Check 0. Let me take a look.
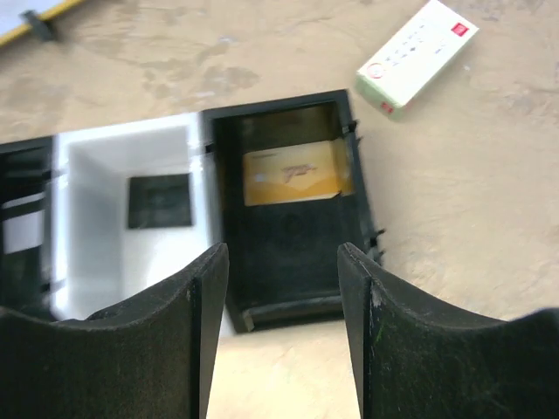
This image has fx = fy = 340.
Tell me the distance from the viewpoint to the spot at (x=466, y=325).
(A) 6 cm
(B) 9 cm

A

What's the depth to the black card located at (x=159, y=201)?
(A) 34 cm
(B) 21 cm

A

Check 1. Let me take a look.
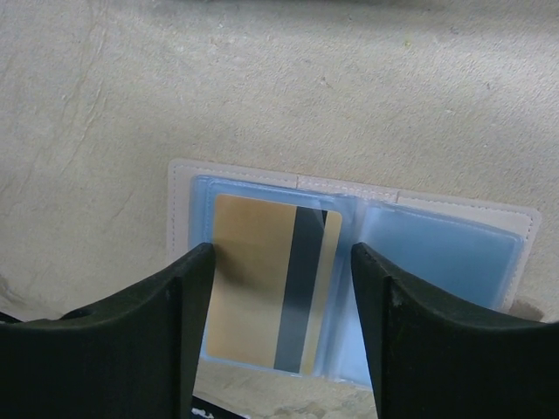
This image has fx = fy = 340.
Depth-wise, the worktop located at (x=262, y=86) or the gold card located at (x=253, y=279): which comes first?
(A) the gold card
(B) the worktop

B

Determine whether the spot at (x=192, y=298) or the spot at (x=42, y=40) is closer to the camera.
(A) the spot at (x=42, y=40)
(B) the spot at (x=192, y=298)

B

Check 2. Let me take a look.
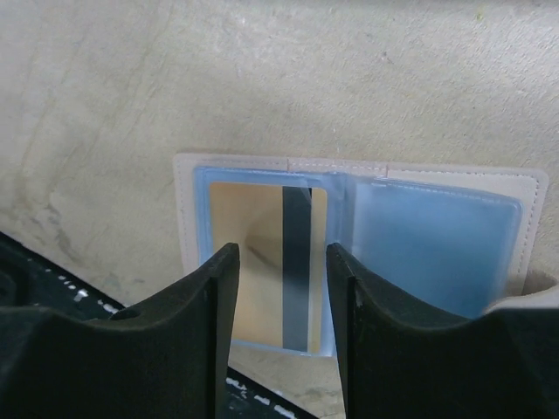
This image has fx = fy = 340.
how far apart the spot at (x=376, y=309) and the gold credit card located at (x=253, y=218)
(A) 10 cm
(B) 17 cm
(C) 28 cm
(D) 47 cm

A

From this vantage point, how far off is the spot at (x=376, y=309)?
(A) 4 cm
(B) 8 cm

B

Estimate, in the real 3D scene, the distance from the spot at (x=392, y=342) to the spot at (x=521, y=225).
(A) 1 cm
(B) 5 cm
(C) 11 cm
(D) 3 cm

C

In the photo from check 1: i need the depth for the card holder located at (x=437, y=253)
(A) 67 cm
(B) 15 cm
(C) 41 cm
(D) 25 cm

B

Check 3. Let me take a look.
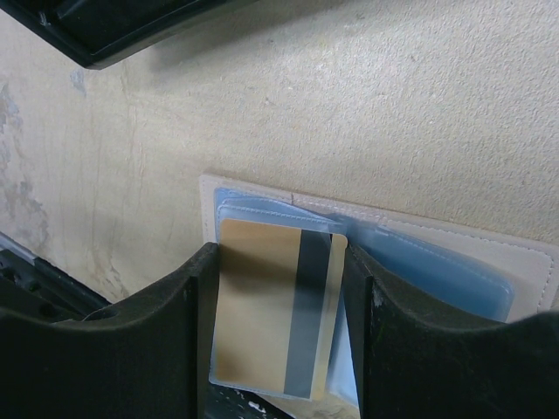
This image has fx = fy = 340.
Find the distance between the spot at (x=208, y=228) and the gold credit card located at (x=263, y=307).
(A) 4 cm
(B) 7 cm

B

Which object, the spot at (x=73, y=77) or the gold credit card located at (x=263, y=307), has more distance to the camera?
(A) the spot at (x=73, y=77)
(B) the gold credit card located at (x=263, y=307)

A

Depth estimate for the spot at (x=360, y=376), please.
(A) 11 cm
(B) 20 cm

A

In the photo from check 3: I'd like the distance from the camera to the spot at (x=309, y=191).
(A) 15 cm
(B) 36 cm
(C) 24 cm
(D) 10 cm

A

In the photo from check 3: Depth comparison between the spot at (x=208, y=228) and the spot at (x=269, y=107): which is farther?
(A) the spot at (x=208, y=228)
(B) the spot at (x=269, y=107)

A

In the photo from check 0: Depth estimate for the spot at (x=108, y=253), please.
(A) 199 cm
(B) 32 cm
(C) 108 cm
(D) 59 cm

B

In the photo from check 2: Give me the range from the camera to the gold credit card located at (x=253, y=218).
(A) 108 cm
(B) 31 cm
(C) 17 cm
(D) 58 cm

C

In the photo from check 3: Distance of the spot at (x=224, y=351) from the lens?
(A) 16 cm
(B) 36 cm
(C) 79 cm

A

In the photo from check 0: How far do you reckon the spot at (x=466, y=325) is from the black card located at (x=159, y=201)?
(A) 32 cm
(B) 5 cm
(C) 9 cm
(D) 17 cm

A

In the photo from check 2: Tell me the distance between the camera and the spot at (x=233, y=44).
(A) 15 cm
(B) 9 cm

A

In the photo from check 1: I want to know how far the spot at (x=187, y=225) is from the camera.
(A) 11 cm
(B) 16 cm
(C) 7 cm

B

